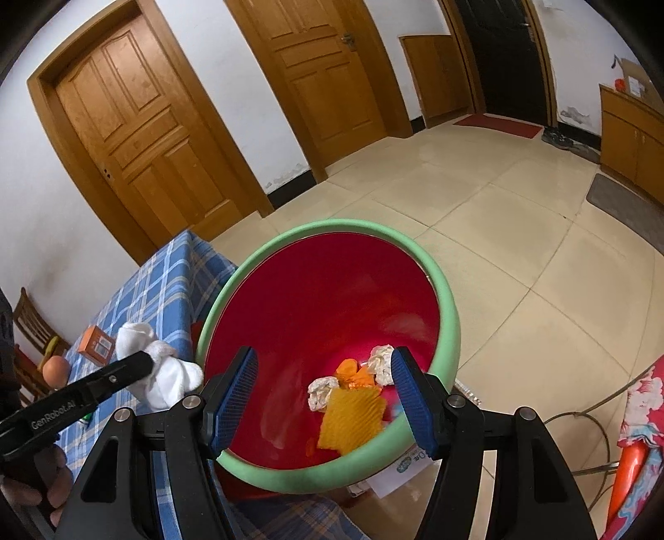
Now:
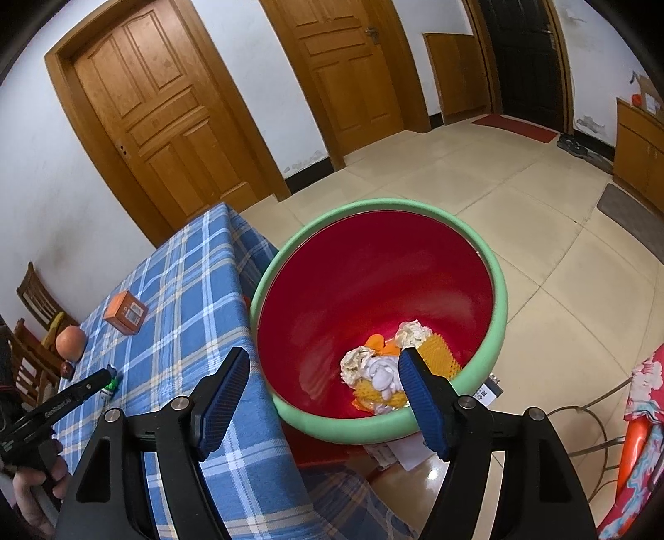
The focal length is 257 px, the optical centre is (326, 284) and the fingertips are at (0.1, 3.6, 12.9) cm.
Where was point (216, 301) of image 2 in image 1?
[165, 338]
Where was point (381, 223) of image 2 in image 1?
[331, 246]
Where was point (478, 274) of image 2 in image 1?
[429, 299]
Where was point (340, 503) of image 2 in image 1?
[299, 534]
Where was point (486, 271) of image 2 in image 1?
[434, 293]
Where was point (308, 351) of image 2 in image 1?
[272, 386]
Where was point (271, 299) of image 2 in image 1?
[220, 333]
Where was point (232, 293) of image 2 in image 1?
[177, 330]
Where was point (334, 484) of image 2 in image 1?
[296, 514]
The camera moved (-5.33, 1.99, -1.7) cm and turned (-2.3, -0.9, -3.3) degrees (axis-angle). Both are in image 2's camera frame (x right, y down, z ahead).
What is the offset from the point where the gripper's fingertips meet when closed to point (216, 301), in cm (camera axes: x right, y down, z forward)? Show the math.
In image 1: (165, 338)
Lens distortion: too large to triangulate
Estimated depth: about 24.2 cm
Right of the camera: about -11.1 cm
Down from the camera: about 1.8 cm
From the fingertips = (right, down, depth) - fingertips = (-11.1, 1.8, 24.2) - (0.1, 3.6, 12.9) = (-11.2, -1.8, 11.3) cm
Between the fingers? no
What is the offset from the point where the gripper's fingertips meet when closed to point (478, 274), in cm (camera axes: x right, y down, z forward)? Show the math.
In image 1: (429, 299)
Lens distortion: too large to triangulate
Estimated depth: about 20.5 cm
Right of the camera: about 13.8 cm
Down from the camera: about -0.9 cm
From the fingertips = (right, down, depth) - fingertips = (13.8, -0.9, 20.5) - (0.1, 3.6, 12.9) = (13.7, -4.5, 7.6) cm
Between the fingers? no
